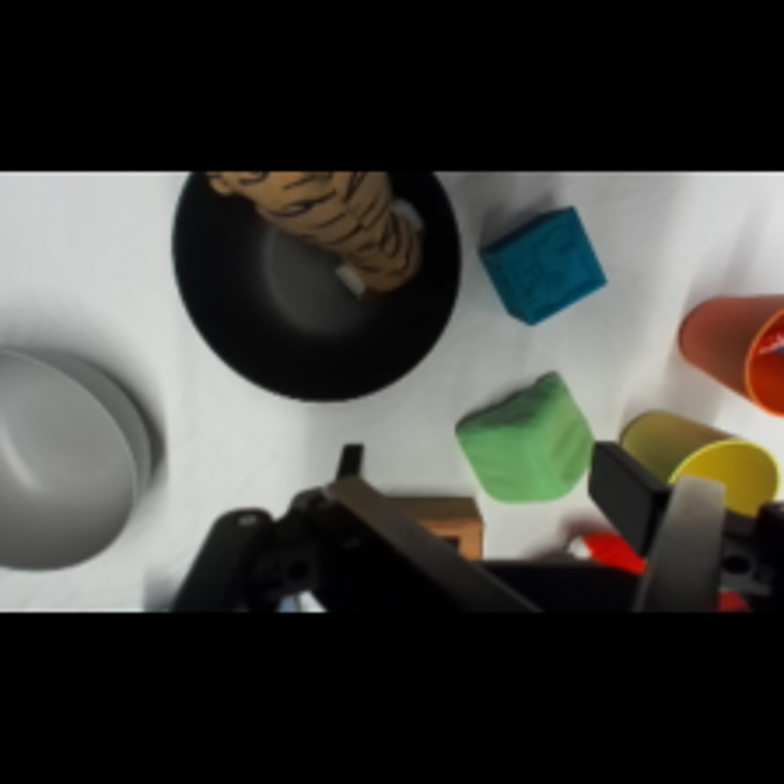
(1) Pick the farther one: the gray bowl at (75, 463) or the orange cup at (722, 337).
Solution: The gray bowl
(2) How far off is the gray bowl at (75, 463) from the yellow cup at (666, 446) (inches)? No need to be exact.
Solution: Around 19 inches
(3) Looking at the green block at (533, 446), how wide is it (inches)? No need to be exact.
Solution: Around 4 inches
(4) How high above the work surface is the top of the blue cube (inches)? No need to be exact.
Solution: Around 2 inches
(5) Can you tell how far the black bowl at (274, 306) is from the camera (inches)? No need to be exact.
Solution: Around 13 inches
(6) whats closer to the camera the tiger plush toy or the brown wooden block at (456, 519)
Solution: The tiger plush toy
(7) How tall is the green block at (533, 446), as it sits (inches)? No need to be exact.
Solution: Around 2 inches
